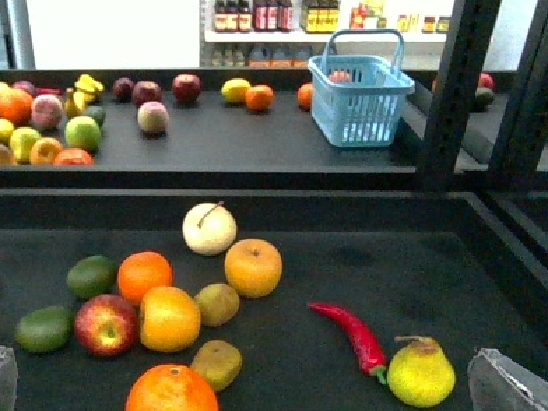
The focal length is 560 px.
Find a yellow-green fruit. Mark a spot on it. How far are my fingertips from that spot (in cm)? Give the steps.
Where the fingertips would meet: pixel (237, 369), depth ≈ 10.0 cm
Yellow-green fruit: pixel (421, 373), depth ≈ 64.1 cm
Forward = object depth − fingertip depth = 64.1 − 10.0 = 54.1 cm
Right of the fingertips ≈ 25.6 cm
Down from the fingertips ≈ 12.7 cm
Total distance = √(forward² + right² + down²) = √(54.1² + 25.6² + 12.7²) = 61.2 cm
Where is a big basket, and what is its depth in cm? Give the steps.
Pixel: (355, 112)
Opposite edges: (313, 88), (413, 88)
Apparent size = 413 − 313 = 100 px
Actual size ≈ 25.4 cm
Distance = focal length × actual size / apparent size = 560 × 25.4 / 100 = 142.2 cm
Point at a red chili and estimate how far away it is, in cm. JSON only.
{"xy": [371, 357], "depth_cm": 70.0}
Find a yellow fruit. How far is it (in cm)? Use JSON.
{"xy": [235, 90], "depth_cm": 167.8}
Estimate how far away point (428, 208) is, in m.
0.998
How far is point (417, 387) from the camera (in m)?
0.640
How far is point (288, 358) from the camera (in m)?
0.732
